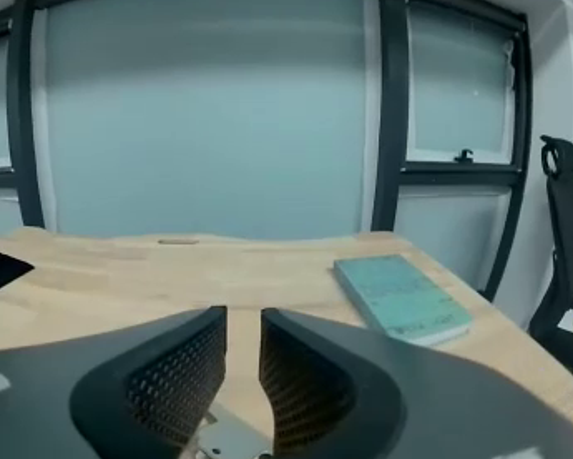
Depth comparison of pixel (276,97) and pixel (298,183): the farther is pixel (298,183).
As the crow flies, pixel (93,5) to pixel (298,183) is 1188 mm.
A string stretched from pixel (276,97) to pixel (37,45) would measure 1139 mm.
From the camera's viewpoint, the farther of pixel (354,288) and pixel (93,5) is pixel (93,5).
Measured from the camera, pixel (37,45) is 590 mm away.
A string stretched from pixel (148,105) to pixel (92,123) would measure 278 mm.
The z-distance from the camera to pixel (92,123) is 800 mm.
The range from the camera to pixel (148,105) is 817 mm.
